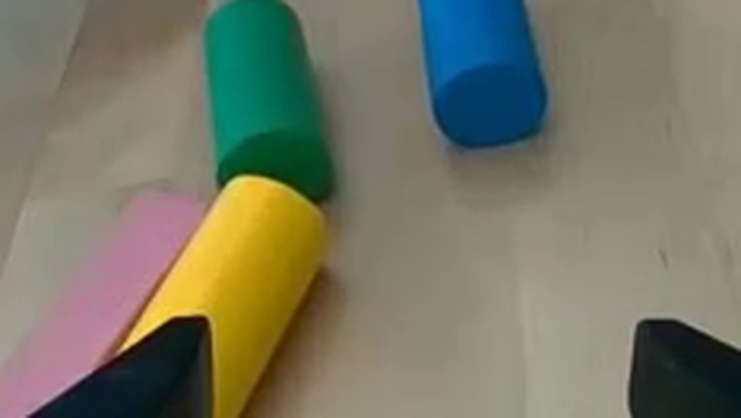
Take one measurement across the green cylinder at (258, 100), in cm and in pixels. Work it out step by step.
Real size: about 2.9 cm
Opposite edges: (210, 106), (317, 94)
Size in the image = sqrt((317 - 210)^2 + (106 - 94)^2) = 108 px
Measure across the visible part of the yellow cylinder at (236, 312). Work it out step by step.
Real size: about 3.0 cm
Opposite edges: (172, 269), (280, 341)
Size in the image = sqrt((280 - 172)^2 + (341 - 269)^2) = 130 px
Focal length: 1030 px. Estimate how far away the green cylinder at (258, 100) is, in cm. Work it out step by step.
Depth = focal length * real size / size in the image = 1030 * 2.9 / 108 = 27.7 cm
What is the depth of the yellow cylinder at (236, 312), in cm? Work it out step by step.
Depth = focal length * real size / size in the image = 1030 * 3.0 / 130 = 23.8 cm
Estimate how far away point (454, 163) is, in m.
0.275
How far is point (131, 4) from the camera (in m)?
0.364
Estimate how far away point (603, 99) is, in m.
0.278
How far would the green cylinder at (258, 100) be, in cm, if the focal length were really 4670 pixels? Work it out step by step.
Depth = focal length * real size / size in the image = 4670 * 2.9 / 108 = 125.4 cm
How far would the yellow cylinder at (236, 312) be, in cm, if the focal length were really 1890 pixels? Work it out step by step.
Depth = focal length * real size / size in the image = 1890 * 3.0 / 130 = 43.6 cm
